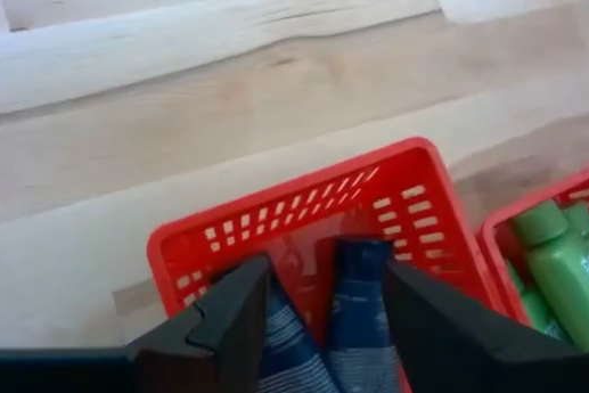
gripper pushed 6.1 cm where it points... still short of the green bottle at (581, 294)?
no
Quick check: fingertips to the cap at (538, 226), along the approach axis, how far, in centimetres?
6.7 cm
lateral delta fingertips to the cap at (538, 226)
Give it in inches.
right 4.3 in
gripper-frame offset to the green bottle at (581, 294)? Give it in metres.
right 0.120 m / down 0.037 m / forward 0.045 m
